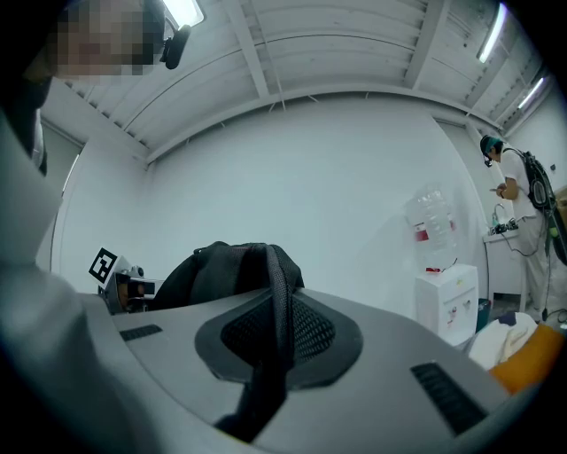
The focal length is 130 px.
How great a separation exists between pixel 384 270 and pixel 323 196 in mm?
625

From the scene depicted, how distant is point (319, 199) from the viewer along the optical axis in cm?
86.8

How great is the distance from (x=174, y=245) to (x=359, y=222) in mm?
1525

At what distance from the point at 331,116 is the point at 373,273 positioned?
1333mm

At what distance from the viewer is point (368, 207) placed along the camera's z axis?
2.622 ft

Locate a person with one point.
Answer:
(517, 203)

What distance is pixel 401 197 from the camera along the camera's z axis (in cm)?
76.2

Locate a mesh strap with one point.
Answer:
(281, 293)

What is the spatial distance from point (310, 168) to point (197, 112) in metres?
1.35

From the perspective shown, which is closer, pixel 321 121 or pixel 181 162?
pixel 321 121

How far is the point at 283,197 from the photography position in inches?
36.06

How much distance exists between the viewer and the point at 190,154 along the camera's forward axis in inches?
47.66

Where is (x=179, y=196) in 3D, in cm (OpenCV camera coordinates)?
(-104.3, -28.1, 111.0)

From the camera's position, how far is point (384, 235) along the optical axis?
0.74m

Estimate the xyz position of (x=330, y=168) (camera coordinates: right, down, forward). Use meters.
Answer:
(0.328, -0.404, 0.896)

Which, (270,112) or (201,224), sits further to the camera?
(270,112)

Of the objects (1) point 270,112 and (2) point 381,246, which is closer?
(2) point 381,246

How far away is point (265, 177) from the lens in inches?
38.23

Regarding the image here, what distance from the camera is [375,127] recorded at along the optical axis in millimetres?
900
